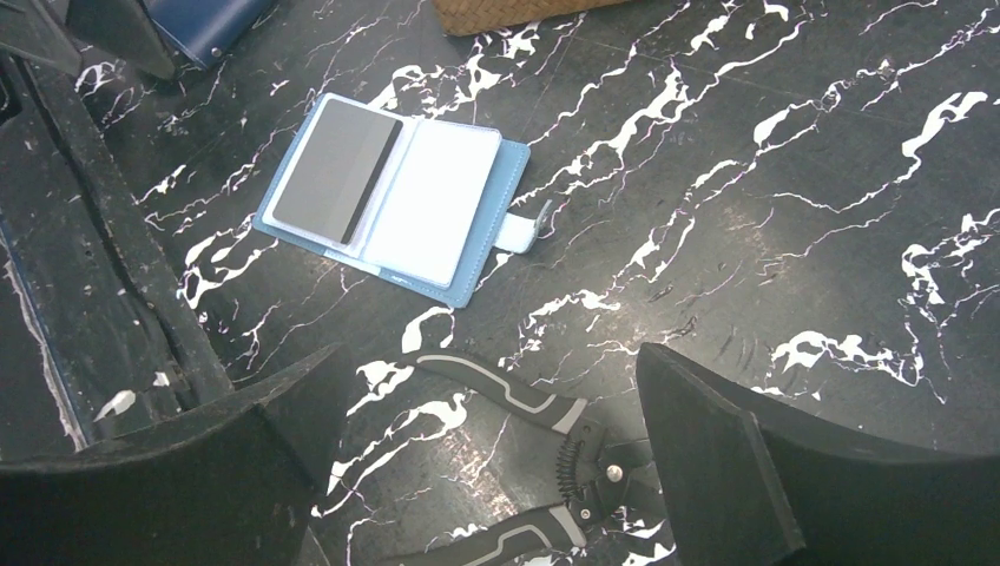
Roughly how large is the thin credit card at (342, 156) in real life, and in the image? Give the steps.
True span ≈ 8.5 cm
Opposite edges: (309, 231), (364, 109)
Span in pixels = √((364 - 309)² + (231 - 109)²) = 134 px
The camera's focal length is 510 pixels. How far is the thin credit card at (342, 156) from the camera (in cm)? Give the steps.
Distance from the camera = focal length × true span / span in pixels = 510 × 8.5 / 134 = 32.4 cm
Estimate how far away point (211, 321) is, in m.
0.324
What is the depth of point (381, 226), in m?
0.304
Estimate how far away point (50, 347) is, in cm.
34.3
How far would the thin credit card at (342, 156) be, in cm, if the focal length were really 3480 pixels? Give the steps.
Distance from the camera = focal length × true span / span in pixels = 3480 × 8.5 / 134 = 220.7 cm
